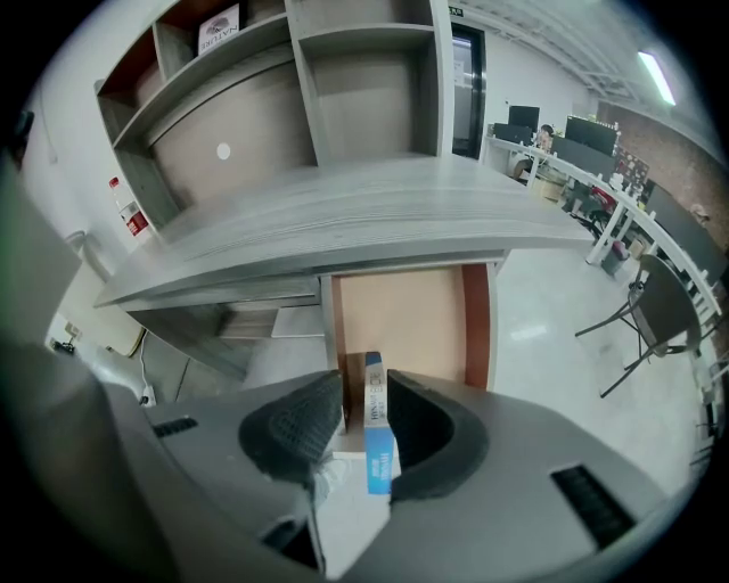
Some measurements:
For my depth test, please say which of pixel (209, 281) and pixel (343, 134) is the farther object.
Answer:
pixel (343, 134)
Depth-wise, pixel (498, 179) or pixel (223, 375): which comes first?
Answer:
pixel (498, 179)
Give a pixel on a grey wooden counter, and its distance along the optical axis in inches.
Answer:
(343, 215), 5.1 inches
